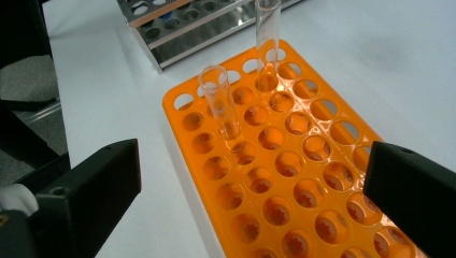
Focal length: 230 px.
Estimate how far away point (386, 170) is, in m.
0.080
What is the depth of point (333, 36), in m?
0.268
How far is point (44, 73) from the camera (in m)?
1.381
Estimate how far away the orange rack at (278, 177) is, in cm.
15.5
